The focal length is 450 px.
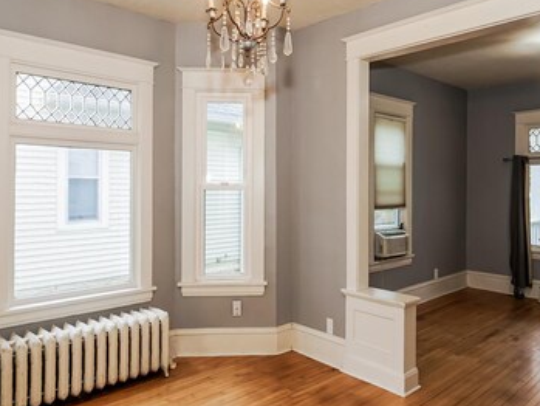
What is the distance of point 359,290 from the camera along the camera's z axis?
3.76m

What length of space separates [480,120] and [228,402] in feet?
17.7

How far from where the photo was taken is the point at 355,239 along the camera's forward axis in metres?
3.76

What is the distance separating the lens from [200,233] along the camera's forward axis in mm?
4088

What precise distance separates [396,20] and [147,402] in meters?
3.34

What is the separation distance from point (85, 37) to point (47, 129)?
2.60 feet

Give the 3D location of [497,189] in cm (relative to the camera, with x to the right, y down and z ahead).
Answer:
(330, -21, 646)

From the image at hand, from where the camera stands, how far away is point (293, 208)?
427 cm

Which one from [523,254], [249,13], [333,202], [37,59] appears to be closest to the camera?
[249,13]

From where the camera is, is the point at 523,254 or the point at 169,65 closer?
the point at 169,65

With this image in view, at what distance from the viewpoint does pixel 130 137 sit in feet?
12.3

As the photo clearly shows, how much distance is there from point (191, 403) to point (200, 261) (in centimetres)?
118

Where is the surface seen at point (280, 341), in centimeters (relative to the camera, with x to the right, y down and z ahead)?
(11, 124, 425)

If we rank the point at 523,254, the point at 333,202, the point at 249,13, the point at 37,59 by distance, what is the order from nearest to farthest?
the point at 249,13
the point at 37,59
the point at 333,202
the point at 523,254

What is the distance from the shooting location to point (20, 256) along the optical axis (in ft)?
11.0

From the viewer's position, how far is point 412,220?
5.78 m

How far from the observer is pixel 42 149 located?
340cm

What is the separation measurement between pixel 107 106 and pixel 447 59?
12.3ft

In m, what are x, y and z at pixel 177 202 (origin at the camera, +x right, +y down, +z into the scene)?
(-0.82, -0.02, 4.06)

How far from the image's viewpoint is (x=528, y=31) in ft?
13.1

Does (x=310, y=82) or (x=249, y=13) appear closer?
(x=249, y=13)

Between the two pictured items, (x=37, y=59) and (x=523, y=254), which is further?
(x=523, y=254)

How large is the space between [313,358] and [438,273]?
2.97 meters
